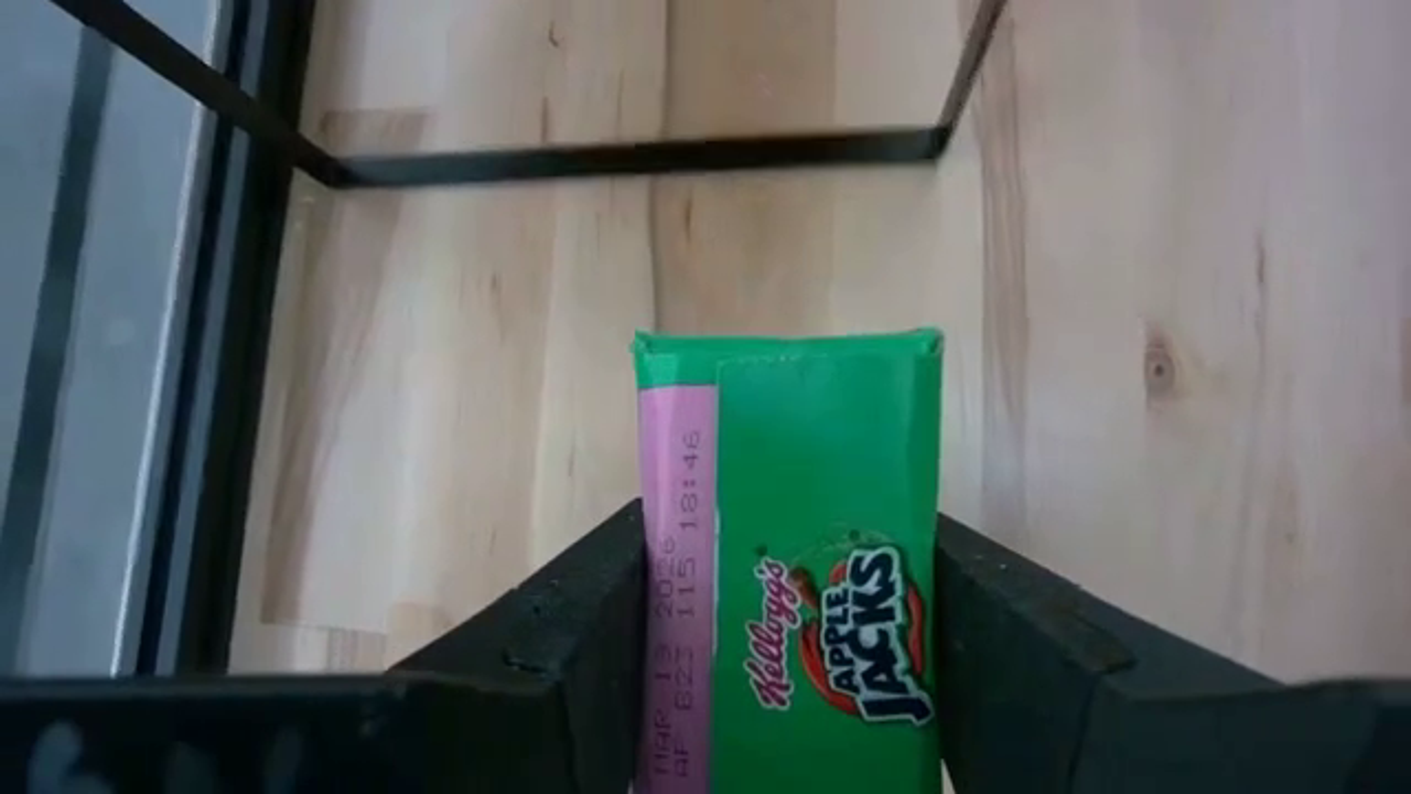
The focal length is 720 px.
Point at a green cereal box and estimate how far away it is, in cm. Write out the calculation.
Position in the image: (788, 550)
Opposite edges: (649, 561), (933, 561)
Size in pixels = 933 − 649 = 284 px
Physical size ≈ 3.4 cm
Depth = focal length × physical size / size in pixels = 720 × 3.4 / 284 = 8.6 cm
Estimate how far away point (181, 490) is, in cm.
21.9
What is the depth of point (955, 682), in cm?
8.4
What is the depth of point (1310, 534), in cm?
18.8
